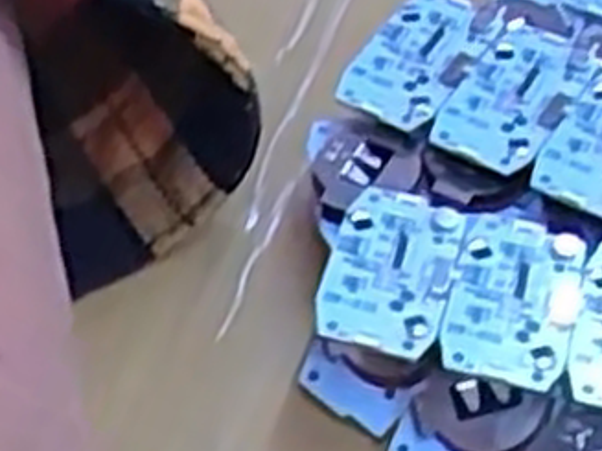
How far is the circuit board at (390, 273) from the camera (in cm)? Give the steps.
Edge pixels: (414, 195), (369, 349)
True size ≈ 2.4 cm
Apparent size = √((414 - 369)² + (349 - 195)²) = 160 px
Focal length ≈ 1430 px
Distance from the camera = focal length · true size / apparent size = 1430 · 2.4 / 160 = 21.4 cm
